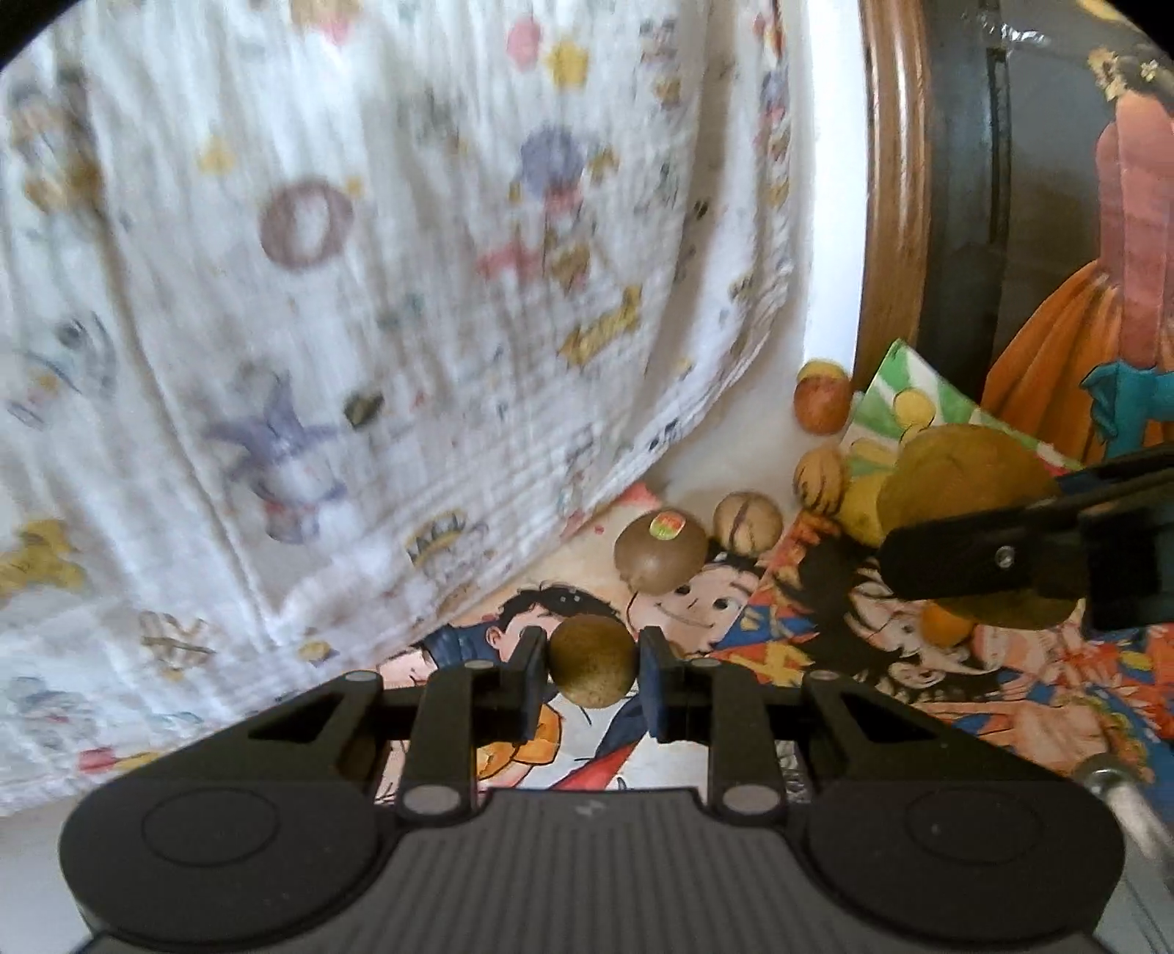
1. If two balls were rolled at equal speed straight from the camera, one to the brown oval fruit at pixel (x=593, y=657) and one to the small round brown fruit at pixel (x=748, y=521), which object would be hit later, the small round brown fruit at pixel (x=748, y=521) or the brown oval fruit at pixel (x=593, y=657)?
The small round brown fruit.
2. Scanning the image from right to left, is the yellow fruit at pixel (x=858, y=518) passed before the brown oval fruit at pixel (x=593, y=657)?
Yes.
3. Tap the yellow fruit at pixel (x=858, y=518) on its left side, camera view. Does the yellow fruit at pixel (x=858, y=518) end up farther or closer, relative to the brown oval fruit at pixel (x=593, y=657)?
Farther.
